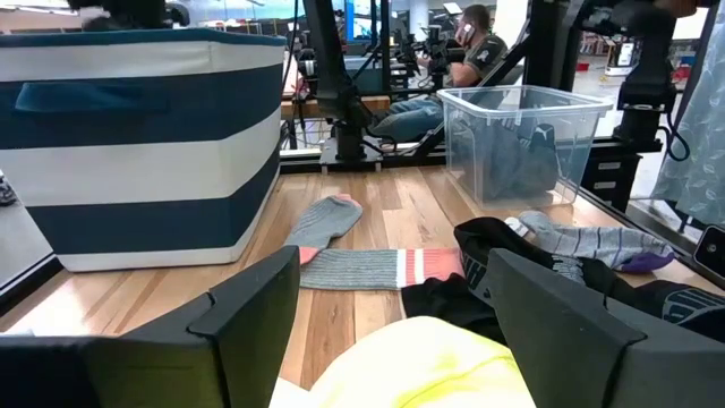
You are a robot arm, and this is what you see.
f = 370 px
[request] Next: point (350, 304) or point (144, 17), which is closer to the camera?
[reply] Point (350, 304).
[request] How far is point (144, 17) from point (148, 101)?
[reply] 20 cm.
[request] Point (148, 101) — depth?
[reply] 36 cm.
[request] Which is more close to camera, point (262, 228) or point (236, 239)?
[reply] Point (236, 239).
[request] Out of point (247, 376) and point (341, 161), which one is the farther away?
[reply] Point (341, 161).
